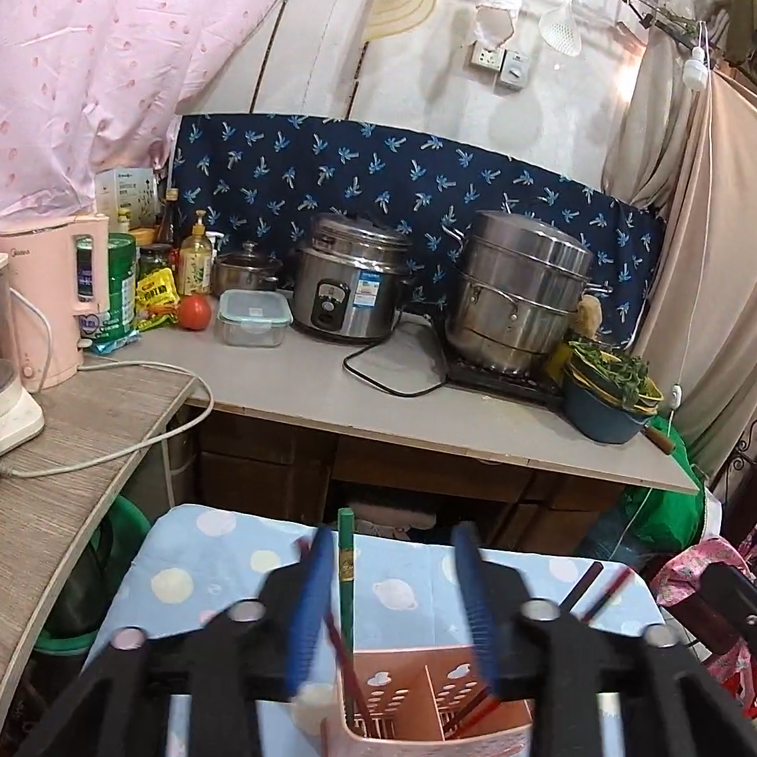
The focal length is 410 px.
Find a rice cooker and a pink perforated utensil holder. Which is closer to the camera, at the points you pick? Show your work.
Rice cooker: at (352, 271), depth ≈ 79.2 cm
Pink perforated utensil holder: at (415, 689), depth ≈ 24.7 cm
Depths: 24.7 < 79.2
Closer to the camera: pink perforated utensil holder
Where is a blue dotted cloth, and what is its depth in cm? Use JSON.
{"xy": [200, 560], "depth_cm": 39.8}
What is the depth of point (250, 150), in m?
0.868
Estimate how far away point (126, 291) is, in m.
0.602
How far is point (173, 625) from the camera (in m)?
0.321
